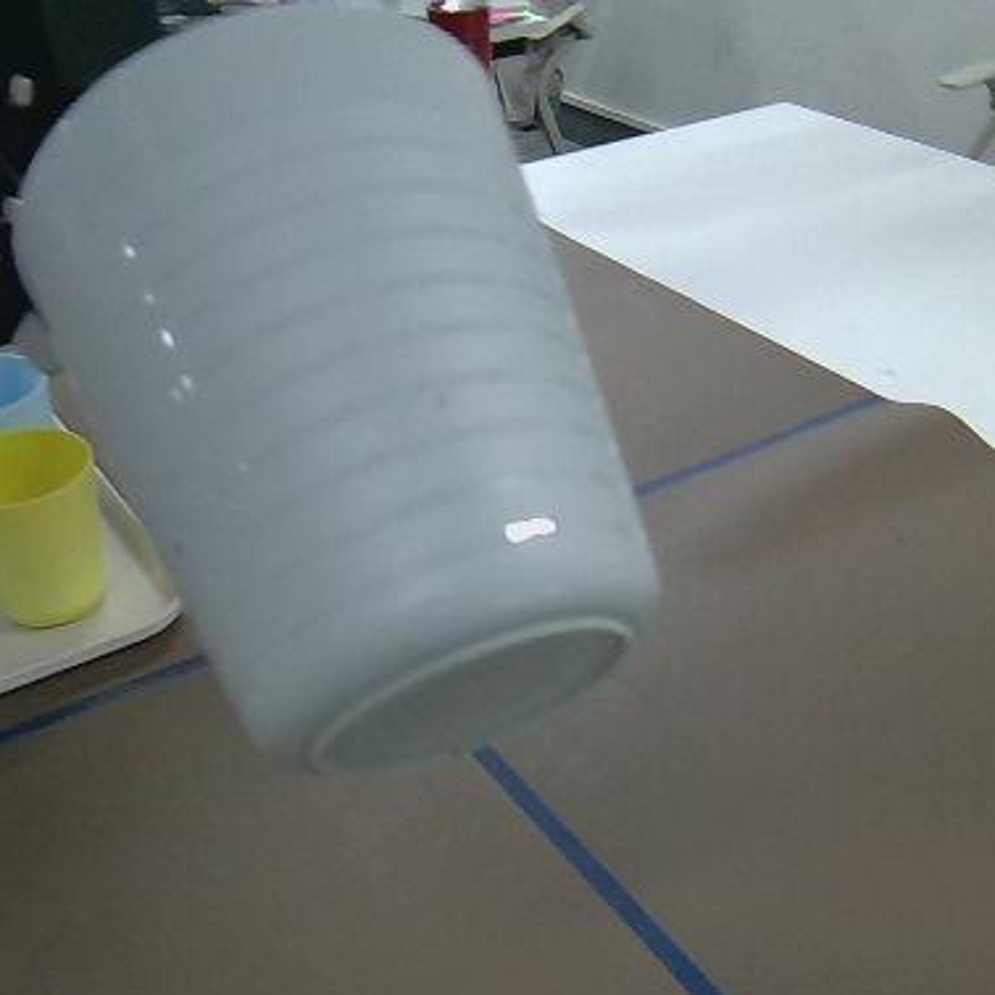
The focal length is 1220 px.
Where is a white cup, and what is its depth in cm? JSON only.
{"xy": [298, 290], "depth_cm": 17.2}
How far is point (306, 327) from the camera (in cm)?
17.2
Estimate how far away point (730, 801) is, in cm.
52.7
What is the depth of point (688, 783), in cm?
53.6
